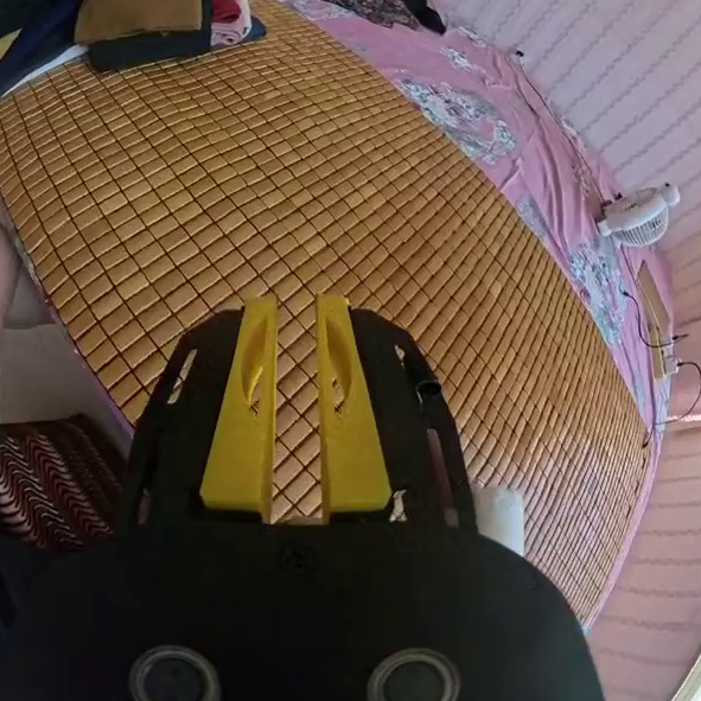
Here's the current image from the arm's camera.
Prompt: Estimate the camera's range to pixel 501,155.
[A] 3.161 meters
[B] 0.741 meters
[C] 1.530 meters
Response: [B]

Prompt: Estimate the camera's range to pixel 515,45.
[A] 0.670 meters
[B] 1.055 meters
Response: [B]

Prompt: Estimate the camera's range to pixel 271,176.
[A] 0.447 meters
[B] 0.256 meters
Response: [A]

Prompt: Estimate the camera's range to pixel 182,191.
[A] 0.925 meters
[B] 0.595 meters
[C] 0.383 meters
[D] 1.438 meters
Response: [C]

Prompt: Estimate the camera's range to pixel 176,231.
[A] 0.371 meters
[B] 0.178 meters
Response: [A]

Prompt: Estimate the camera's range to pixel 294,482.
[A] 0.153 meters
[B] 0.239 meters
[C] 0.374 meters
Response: [C]

